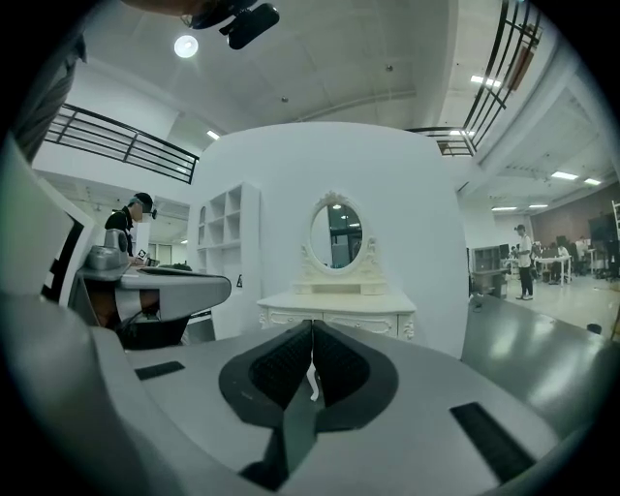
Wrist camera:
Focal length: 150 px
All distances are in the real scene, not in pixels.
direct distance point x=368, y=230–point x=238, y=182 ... 1814 millimeters.
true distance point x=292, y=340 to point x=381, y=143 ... 1594 millimeters.
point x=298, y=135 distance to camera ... 1466 millimeters.
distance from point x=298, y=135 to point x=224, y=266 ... 1931 millimeters.
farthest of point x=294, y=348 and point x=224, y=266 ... Point x=224, y=266.
